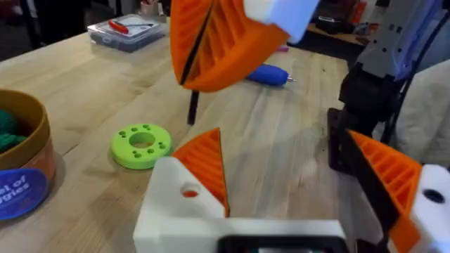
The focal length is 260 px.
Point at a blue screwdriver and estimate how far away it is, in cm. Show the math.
Pixel: (269, 74)
Edges: (269, 85), (274, 66)
Size in the image = sqrt((274 - 269)^2 + (85 - 66)^2) = 20 px
Real size: about 4.6 cm
Depth = focal length * real size / size in the image = 260 * 4.6 / 20 = 59.8 cm
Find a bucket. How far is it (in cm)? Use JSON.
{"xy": [27, 161], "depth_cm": 25.2}
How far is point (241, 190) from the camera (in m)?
0.359
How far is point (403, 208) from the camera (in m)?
0.103
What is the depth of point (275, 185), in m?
0.375
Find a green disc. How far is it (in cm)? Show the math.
Pixel: (141, 144)
Edges: (111, 146), (171, 146)
Size in the image = 171 - 111 = 60 px
Real size: about 8.4 cm
Depth = focal length * real size / size in the image = 260 * 8.4 / 60 = 36.4 cm
